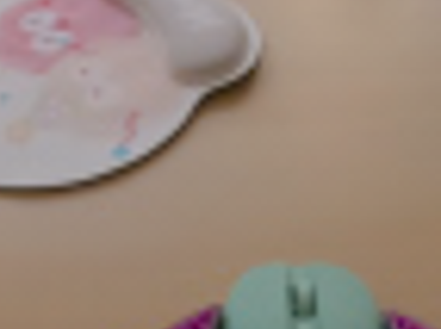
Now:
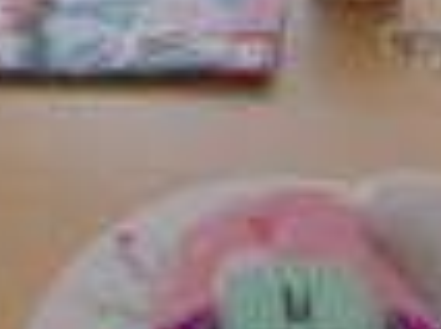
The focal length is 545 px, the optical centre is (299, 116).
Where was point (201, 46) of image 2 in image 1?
out of view
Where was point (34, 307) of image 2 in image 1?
out of view
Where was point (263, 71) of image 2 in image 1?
out of view
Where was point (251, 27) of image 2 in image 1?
out of view
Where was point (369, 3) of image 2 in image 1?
out of view
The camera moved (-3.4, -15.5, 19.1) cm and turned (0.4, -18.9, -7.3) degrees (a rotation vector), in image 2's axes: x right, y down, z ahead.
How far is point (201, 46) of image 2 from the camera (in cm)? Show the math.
In image 1: out of view, so can't triangulate
Depth ≈ 35.8 cm
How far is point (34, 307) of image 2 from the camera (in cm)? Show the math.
In image 1: out of view, so can't triangulate
Depth ≈ 21.7 cm
